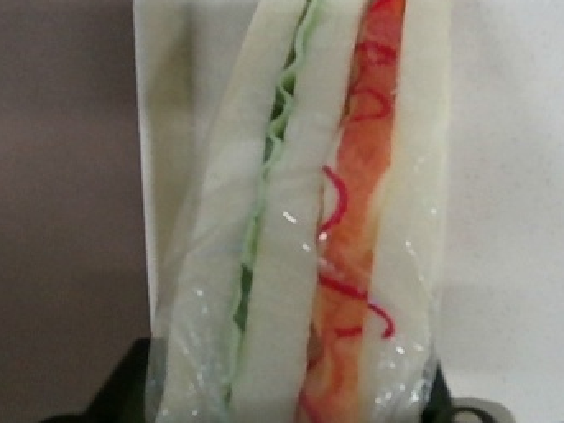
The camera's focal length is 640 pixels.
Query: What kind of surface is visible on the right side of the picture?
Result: A plain, pale surface
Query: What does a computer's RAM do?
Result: Temporarily holds data in use
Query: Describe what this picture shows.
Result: A close-up of what looks like a wrapped sandwich with white bread and layers of green and orange-red filling, with dark gripper parts at the bottom edge.
Query: What's the depth to pixel column 66, row 226?
Result: roughly 21.0 centimetres
Query: What's the straight distance from pixel column 66, row 226 over to pixel column 153, row 53?
Result: roughly 6.8 centimetres
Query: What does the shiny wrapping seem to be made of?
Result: It seems to be made of thin, clear plastic.
